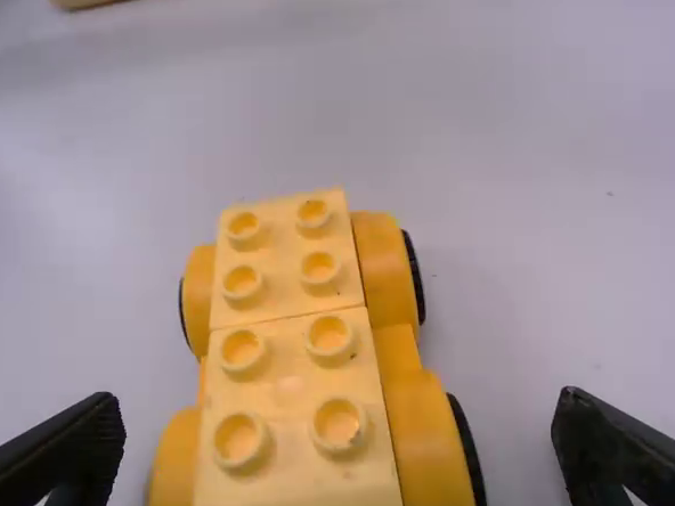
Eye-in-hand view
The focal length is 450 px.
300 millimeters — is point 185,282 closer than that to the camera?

Yep

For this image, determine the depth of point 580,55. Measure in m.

0.217

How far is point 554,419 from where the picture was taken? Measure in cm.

9.5

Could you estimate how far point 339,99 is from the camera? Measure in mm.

221

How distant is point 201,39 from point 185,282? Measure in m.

0.250

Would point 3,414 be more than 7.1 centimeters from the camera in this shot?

Yep

